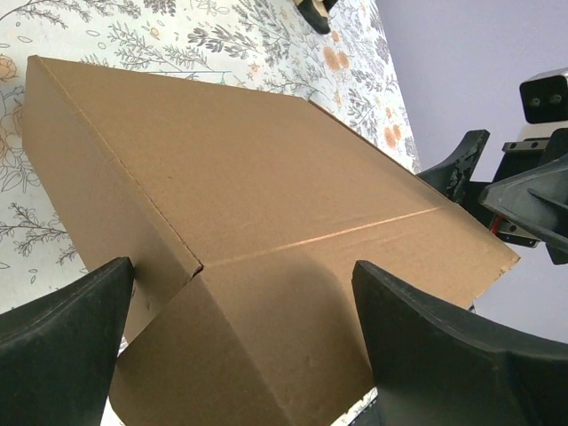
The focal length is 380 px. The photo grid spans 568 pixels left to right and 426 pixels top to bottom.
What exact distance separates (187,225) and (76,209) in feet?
0.259

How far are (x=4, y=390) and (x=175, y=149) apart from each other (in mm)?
135

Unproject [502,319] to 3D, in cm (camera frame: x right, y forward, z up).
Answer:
(43.5, 79.5, -21.4)

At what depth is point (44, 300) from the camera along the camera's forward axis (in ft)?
0.308

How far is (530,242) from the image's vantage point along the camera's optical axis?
0.329m

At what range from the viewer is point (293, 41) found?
20.62 inches

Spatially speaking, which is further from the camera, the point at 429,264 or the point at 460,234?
the point at 460,234

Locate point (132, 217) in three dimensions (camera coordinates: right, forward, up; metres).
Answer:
(-0.059, 0.144, -0.002)

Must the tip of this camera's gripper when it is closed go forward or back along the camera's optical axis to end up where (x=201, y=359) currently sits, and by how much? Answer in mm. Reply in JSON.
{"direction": "back", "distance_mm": 32}

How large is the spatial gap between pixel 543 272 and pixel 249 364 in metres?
0.806

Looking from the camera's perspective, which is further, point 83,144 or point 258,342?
point 83,144

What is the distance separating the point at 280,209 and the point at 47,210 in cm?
17.1

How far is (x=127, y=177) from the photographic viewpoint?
5.83 inches

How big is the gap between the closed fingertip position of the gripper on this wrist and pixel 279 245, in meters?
0.017

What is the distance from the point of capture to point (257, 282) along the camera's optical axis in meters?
0.132

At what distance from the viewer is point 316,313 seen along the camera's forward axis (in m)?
0.135

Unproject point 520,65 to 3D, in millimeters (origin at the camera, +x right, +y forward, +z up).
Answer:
(420, 717, 264)

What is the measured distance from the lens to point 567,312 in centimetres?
73.1

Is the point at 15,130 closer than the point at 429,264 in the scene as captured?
No

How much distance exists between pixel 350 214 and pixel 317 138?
0.363ft

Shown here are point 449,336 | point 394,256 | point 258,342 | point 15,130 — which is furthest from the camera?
point 15,130

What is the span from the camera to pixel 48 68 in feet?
0.648

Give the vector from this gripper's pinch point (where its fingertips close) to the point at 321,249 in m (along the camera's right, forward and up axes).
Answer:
(0.032, 0.020, 0.004)

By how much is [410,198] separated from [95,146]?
0.685 ft

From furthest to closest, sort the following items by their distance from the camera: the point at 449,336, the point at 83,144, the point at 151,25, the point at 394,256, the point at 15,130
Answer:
1. the point at 151,25
2. the point at 15,130
3. the point at 394,256
4. the point at 83,144
5. the point at 449,336

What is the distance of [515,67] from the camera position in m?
0.722

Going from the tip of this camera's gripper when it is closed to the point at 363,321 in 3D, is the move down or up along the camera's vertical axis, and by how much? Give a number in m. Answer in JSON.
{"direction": "down", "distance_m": 0.018}
